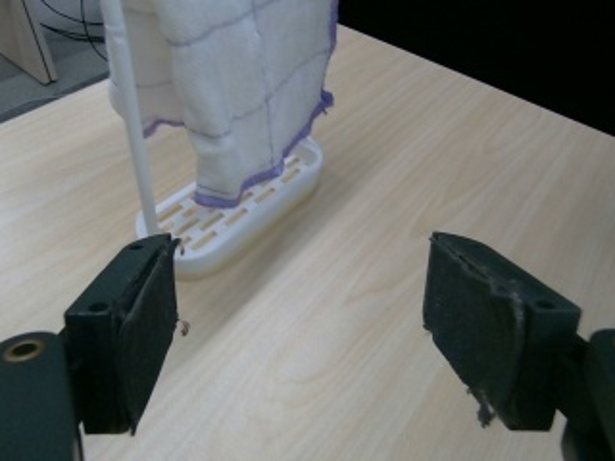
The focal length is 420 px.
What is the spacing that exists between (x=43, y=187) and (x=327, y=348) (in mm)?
248

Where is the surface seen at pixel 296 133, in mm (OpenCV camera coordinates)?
(-7, -59, 255)

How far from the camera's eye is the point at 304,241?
1.021 ft

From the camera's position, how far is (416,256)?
0.318 metres

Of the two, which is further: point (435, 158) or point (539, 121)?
point (539, 121)

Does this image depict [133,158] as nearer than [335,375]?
Yes

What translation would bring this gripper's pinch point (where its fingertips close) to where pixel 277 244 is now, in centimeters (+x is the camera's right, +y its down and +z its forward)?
(-2.2, 0.4, 19.1)

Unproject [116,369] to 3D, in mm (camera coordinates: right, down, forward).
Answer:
(-31, 23, 65)

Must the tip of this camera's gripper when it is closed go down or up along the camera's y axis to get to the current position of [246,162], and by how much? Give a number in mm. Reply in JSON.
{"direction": "up", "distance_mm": 42}

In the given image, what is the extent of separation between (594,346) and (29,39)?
168.2 centimetres

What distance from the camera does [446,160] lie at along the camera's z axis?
0.399 meters

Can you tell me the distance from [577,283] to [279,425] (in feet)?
0.800

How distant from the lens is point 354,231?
1.065 feet

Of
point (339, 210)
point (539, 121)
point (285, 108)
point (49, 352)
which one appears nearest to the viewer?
point (49, 352)

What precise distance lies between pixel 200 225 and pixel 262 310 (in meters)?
0.075

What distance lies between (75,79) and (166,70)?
1.532 m

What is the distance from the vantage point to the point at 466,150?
0.411 meters

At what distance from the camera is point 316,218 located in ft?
1.075

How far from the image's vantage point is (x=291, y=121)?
0.244m

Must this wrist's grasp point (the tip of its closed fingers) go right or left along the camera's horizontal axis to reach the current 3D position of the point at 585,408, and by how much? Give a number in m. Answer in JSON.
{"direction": "right", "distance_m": 0.041}

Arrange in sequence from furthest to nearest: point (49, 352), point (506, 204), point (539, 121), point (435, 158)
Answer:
1. point (539, 121)
2. point (435, 158)
3. point (506, 204)
4. point (49, 352)

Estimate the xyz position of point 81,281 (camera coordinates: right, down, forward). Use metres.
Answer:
(-0.148, 0.033, 0.259)

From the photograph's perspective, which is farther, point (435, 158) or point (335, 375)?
point (435, 158)

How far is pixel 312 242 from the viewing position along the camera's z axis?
0.310 m

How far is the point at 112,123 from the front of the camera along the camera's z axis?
0.369 m

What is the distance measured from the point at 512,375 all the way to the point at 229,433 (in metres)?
0.182

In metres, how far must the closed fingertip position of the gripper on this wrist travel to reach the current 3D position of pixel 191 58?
0.105
